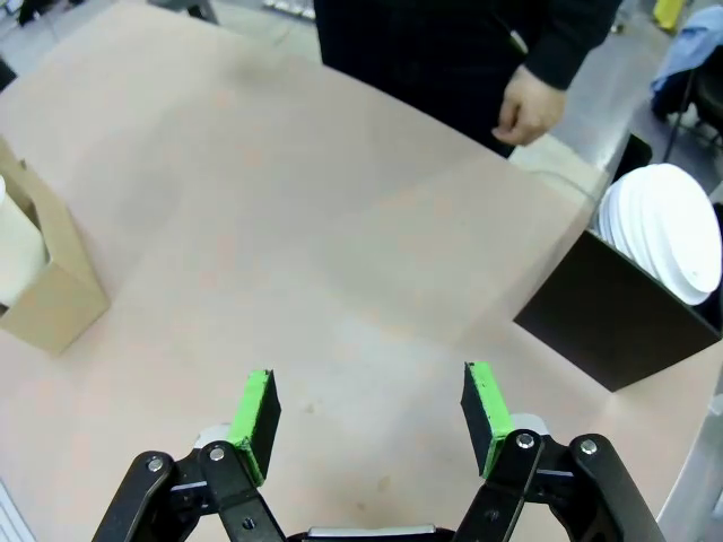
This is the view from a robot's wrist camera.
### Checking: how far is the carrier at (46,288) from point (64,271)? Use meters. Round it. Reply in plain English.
About 0.02 metres, straight-line.

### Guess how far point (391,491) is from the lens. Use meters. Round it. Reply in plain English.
Estimated at 0.27 metres.

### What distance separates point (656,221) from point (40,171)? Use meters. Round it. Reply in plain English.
Straight line: 0.67 metres.

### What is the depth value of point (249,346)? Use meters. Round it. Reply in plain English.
The depth is 0.32 metres.

